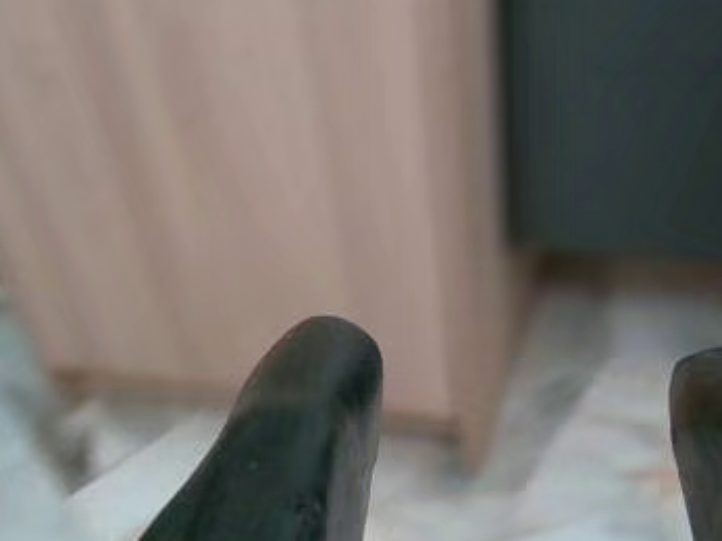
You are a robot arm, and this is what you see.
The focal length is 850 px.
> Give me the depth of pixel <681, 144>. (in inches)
Approximately 33.4 inches.
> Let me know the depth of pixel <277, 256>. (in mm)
Somewhere near 900 millimetres.
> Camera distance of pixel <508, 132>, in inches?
I'd say 35.8 inches.
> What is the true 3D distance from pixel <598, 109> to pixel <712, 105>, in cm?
Roughly 11.5 centimetres.
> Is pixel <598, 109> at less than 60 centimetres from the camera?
No.
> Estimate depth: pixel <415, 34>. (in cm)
Approximately 71.1 centimetres.
